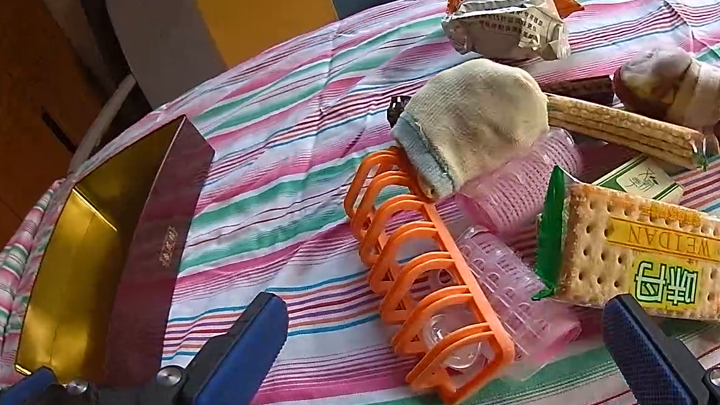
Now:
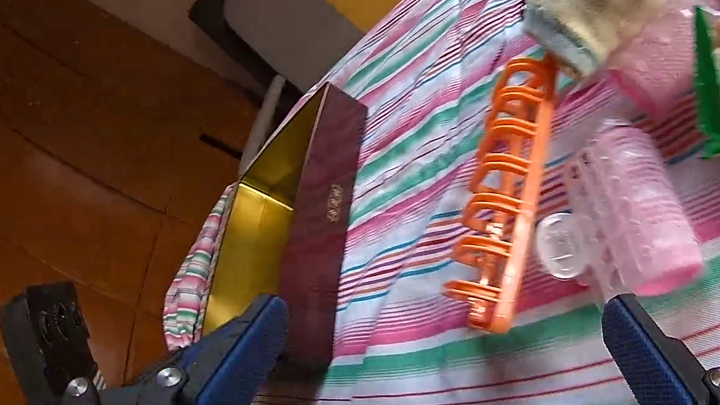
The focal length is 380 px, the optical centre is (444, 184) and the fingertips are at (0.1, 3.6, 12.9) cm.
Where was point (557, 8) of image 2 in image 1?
[433, 130]
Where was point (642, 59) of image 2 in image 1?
[494, 192]
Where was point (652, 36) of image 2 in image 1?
[509, 173]
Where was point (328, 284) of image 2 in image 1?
[155, 328]
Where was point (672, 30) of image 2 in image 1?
[529, 171]
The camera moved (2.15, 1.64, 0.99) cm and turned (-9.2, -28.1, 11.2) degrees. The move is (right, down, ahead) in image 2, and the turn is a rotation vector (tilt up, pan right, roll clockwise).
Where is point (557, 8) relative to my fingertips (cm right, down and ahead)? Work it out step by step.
Same point in image 1: (433, 130)
Lens distortion: too large to triangulate
Depth by eye ≈ 14.9 cm
Right of the camera ≈ 5.0 cm
Down from the camera ≈ -7.7 cm
Offset = (right, down, depth) − fingertips = (5.0, -7.7, 14.9) − (0.1, 3.6, 12.9) = (4.9, -11.3, 2.0) cm
Between the fingers? no
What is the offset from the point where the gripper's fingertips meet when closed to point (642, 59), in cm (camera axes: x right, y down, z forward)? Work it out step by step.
Same point in image 1: (494, 192)
Lens distortion: too large to triangulate
Depth by eye ≈ 13.6 cm
Right of the camera ≈ 8.2 cm
Down from the camera ≈ -5.2 cm
Offset = (right, down, depth) − fingertips = (8.2, -5.2, 13.6) − (0.1, 3.6, 12.9) = (8.1, -8.8, 0.7) cm
Between the fingers? no
